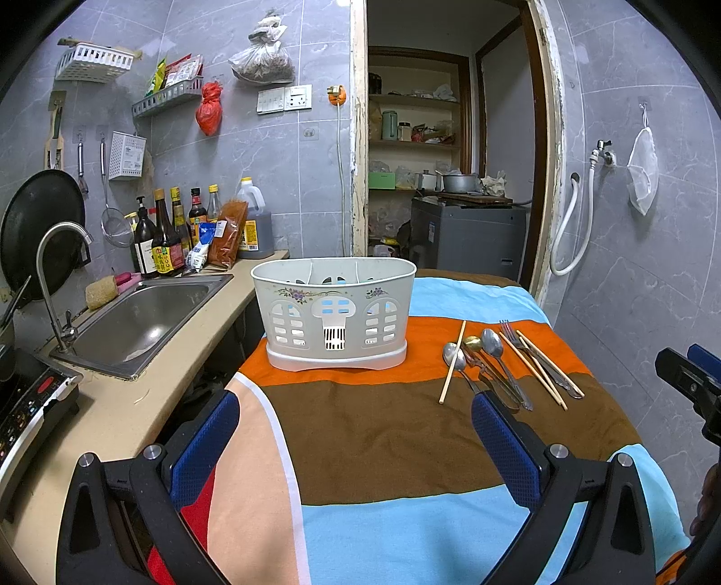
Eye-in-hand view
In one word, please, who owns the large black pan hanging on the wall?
Unknown

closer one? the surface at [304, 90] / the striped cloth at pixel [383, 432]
The striped cloth at pixel [383, 432]

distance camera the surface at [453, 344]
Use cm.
37.2 cm

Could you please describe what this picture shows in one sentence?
A robot gripper reaches over a table covered with a colourful striped cloth in a small tiled kitchen, where a white plastic basket sits near some spoons, chopsticks and other utensils, with a sink and bottles on the counter to the left.

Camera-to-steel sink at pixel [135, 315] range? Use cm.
60.8 cm

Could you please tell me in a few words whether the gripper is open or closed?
It is open.

